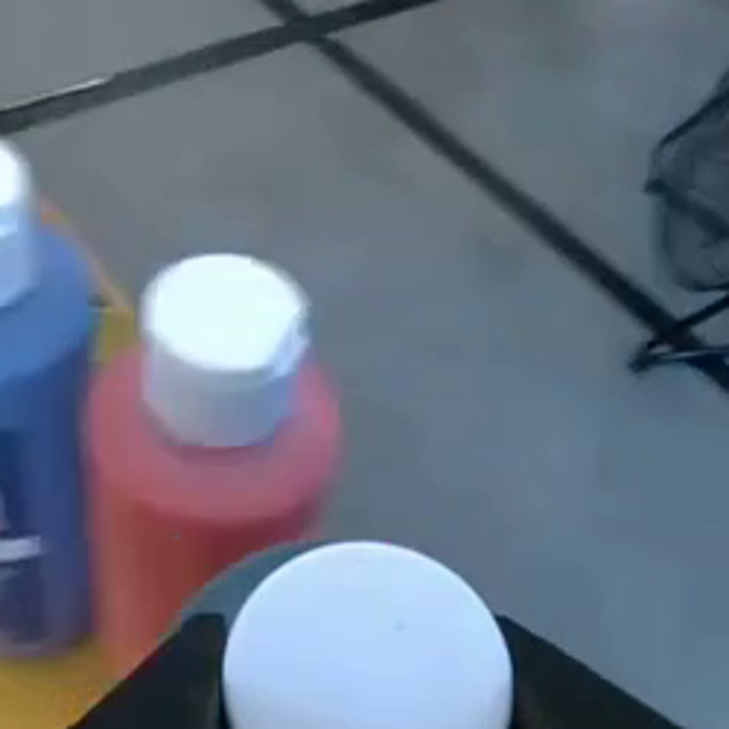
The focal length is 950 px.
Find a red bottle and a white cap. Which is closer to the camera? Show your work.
Red bottle: at (211, 412), depth ≈ 16.2 cm
White cap: at (368, 669), depth ≈ 8.8 cm
Comparison: 8.8 < 16.2
Closer to the camera: white cap
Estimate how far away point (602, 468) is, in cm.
146.4
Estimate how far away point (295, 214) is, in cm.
168.7
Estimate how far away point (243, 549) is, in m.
0.178
